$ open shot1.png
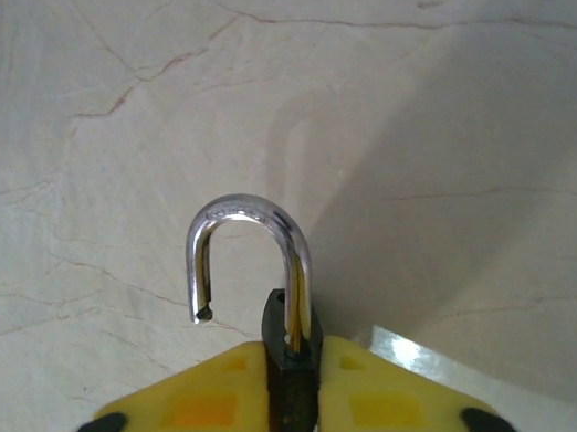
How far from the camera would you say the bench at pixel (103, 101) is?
Depth: 12.5cm.
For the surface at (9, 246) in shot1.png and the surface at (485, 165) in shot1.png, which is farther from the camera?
The surface at (9, 246) in shot1.png sits farther back.
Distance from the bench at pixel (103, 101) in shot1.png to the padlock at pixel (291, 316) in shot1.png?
They're about 8.7cm apart.
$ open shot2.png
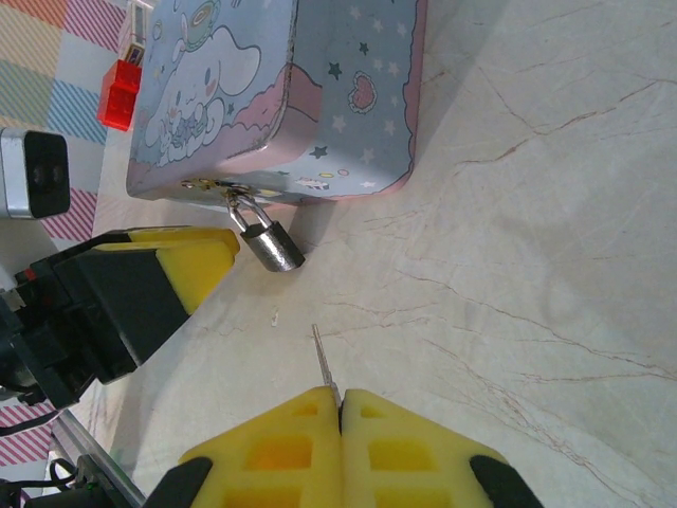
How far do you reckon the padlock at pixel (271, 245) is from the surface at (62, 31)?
Roughly 73.2cm in a straight line.
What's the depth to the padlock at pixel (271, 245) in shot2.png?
About 22.5cm from the camera.
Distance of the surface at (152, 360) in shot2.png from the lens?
Estimated at 38.5cm.
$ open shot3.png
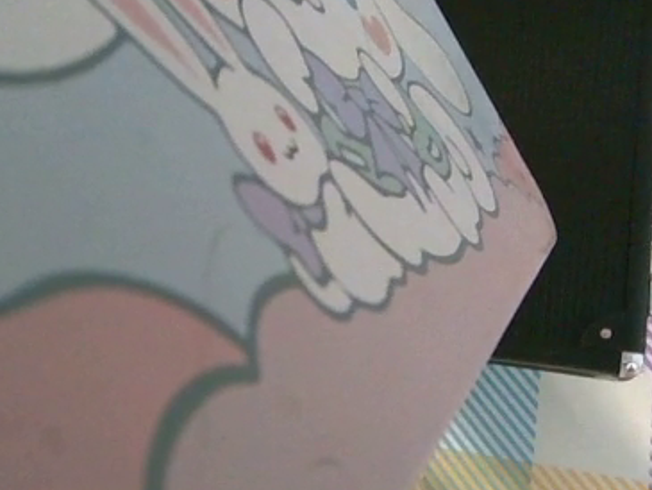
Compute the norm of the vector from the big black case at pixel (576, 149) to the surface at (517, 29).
Around 9.7cm.
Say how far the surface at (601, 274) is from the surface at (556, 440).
The distance is about 21.1cm.
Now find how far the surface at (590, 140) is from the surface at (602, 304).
Estimated: 10.7cm.
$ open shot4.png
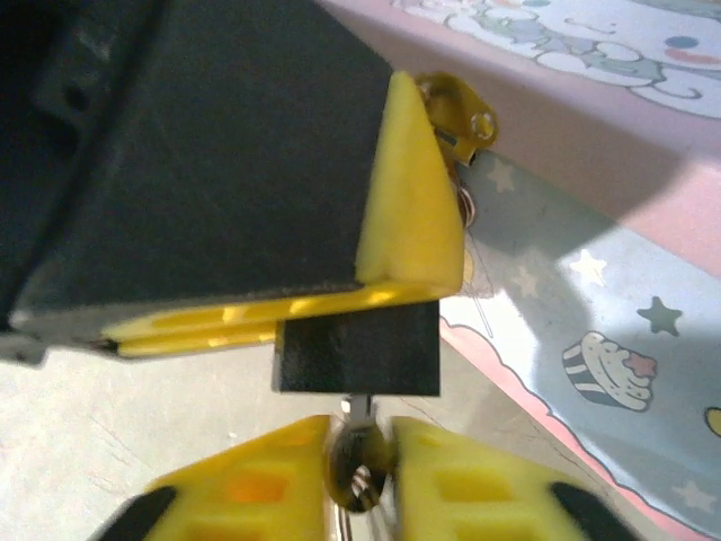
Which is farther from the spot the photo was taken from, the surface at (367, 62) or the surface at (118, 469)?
I'd go with the surface at (118, 469).
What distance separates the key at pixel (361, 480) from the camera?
The key at pixel (361, 480) sits about 8.2cm away.
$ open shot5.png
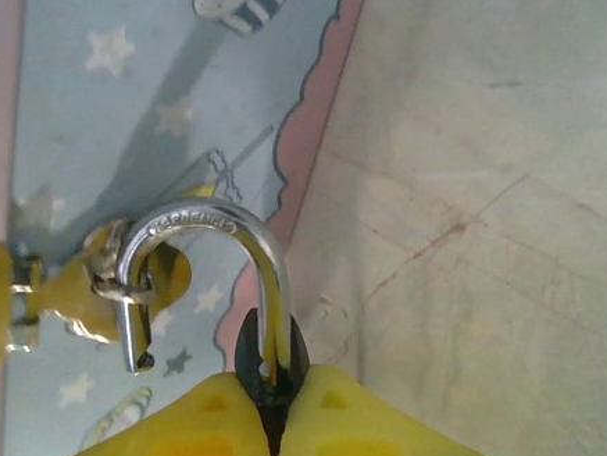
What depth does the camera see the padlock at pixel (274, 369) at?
It's about 9.1cm away.
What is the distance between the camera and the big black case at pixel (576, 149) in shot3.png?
I'd estimate 47.2cm.
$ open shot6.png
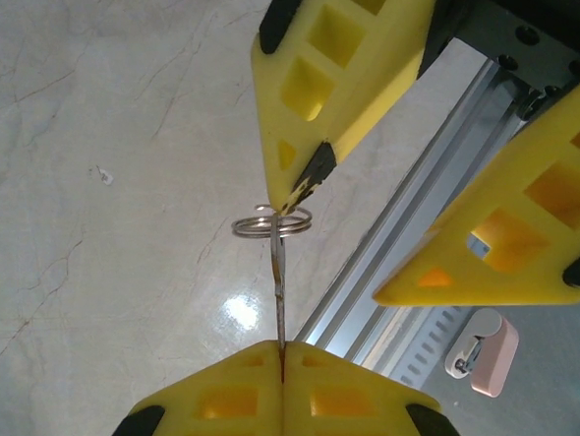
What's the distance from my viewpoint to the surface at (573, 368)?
I'd say 43.3cm.
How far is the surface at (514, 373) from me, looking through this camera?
It's about 38.9cm away.
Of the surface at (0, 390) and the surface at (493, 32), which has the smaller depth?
The surface at (493, 32) is closer.
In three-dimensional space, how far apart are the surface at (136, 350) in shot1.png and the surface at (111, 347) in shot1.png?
Roughly 1.3cm in a straight line.
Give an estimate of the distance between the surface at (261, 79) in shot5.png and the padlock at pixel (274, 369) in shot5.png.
The distance is about 4.7cm.
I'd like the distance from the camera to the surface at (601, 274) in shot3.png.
Looks like 45.0cm.
